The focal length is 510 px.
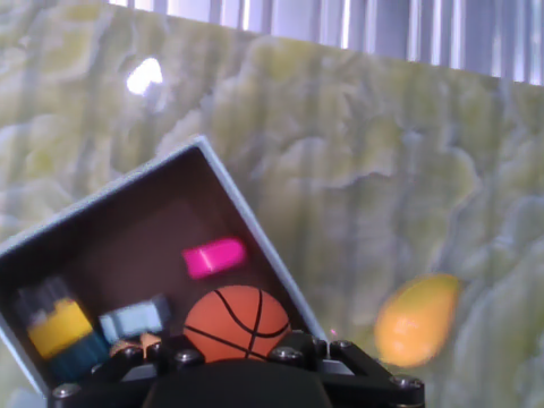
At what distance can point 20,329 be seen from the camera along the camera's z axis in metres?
0.297

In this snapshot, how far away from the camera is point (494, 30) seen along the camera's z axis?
0.458 metres

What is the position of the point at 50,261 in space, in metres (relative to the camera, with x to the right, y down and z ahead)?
(-0.150, 0.039, 0.341)

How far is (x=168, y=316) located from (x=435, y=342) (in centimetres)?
19.4

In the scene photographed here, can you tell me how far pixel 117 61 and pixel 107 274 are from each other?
153 millimetres

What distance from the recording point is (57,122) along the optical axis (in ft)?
1.149

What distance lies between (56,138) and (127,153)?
49 millimetres

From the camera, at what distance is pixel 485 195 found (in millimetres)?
439

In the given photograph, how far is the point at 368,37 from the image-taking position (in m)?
0.424

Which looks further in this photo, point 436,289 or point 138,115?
point 436,289

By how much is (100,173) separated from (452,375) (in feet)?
1.028

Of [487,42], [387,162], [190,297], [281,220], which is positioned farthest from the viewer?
[487,42]

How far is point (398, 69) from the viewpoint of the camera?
16.83 inches

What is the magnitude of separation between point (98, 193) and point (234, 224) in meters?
0.099

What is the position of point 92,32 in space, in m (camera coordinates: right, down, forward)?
(-0.129, -0.123, 0.362)

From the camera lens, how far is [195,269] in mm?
337

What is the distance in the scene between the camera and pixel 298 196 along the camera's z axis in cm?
39.4

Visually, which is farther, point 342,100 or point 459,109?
point 459,109

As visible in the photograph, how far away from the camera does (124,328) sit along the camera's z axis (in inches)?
12.88

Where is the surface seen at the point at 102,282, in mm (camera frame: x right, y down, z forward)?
(-117, 54, 349)

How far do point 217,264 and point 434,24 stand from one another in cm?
28.0

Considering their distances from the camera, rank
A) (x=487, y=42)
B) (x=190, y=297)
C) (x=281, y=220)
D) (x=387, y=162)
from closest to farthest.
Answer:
1. (x=190, y=297)
2. (x=281, y=220)
3. (x=387, y=162)
4. (x=487, y=42)

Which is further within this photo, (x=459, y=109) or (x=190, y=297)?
(x=459, y=109)
